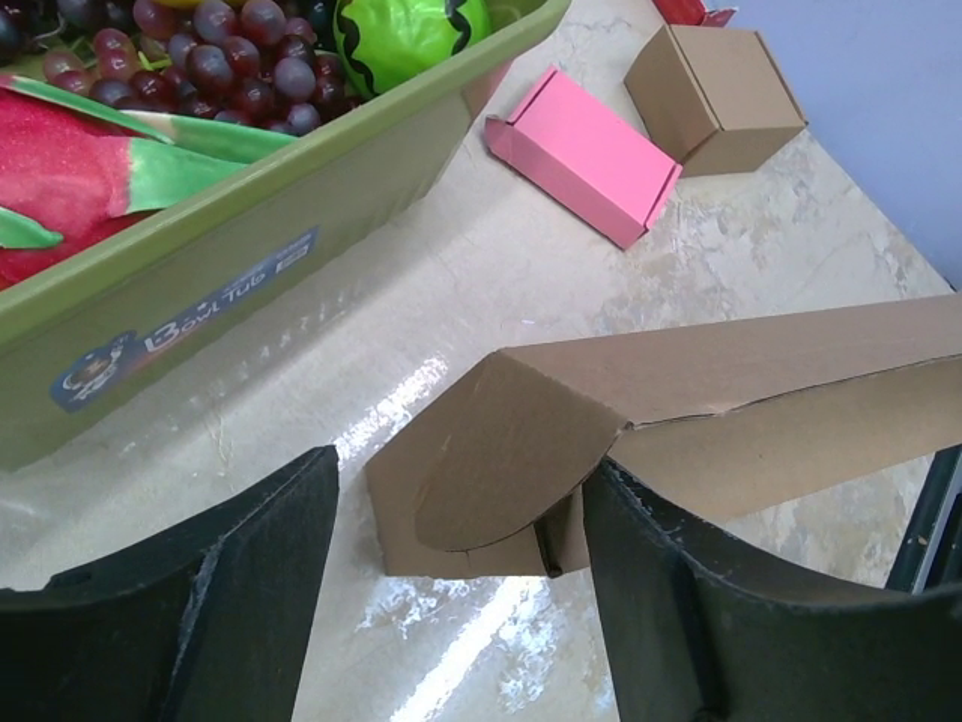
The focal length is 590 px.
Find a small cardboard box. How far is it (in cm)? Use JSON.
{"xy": [565, 142], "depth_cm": 42.2}
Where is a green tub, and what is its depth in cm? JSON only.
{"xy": [105, 322], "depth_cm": 18.2}
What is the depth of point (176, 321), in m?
0.22
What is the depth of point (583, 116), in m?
0.44
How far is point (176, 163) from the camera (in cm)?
22.5
